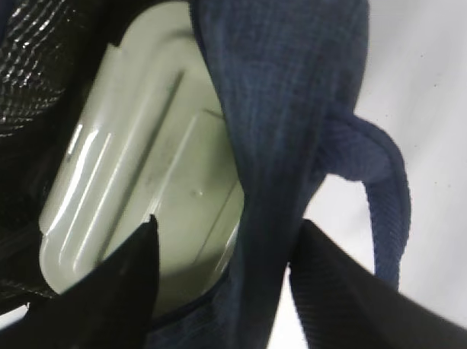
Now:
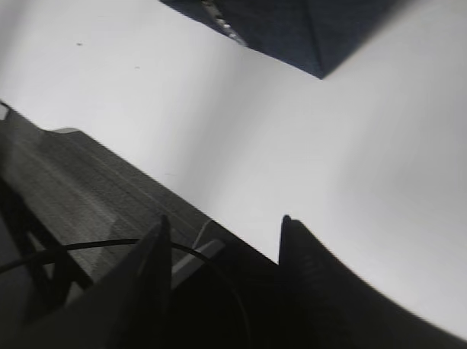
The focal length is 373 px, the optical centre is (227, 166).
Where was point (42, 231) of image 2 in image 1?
out of view
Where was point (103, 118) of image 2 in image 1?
out of view
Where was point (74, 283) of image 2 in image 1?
out of view
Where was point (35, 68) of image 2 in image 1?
out of view
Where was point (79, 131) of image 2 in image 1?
out of view
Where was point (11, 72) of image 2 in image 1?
out of view
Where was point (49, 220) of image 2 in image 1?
out of view
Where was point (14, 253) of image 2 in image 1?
out of view
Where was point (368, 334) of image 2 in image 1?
on the gripper
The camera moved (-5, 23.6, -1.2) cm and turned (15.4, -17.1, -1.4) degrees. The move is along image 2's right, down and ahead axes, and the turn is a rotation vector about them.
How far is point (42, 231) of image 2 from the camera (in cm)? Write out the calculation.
In image 1: out of view, so can't triangulate
Estimated depth ≈ 47.4 cm
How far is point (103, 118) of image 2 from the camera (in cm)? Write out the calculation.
In image 1: out of view, so can't triangulate
Estimated depth ≈ 39.1 cm
